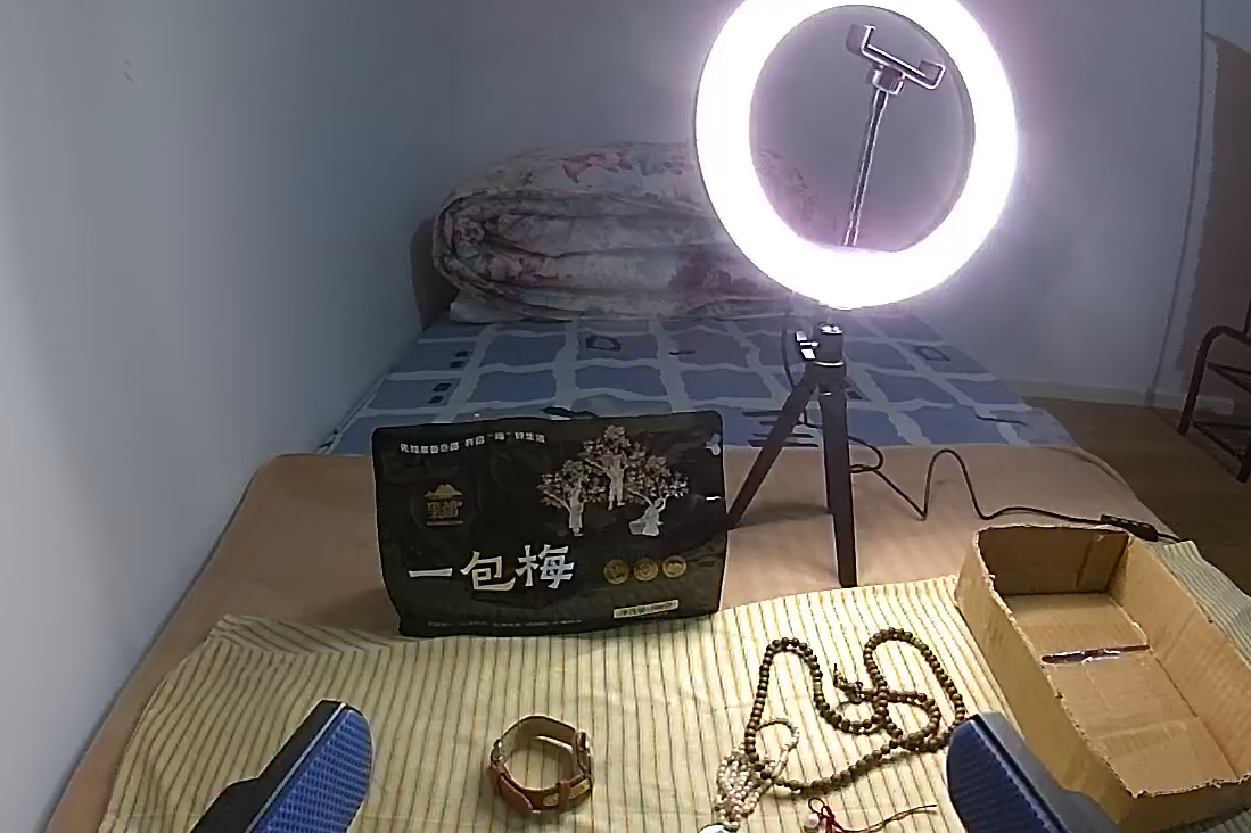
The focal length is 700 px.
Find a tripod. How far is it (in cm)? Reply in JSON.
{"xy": [823, 357], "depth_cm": 50.4}
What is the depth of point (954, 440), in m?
0.808
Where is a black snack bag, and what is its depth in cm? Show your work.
Location: (513, 527)
Endpoints: (378, 533), (724, 515)
Span in pixels = √((724 - 378)² + (533 - 515)²) = 346 px
Real span ≈ 22.9 cm
Distance from the camera = focal length × real span / span in pixels = 700 × 22.9 / 346 = 46.3 cm
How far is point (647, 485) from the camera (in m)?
0.463
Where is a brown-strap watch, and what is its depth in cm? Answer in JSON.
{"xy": [551, 732], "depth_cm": 38.9}
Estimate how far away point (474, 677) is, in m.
0.432
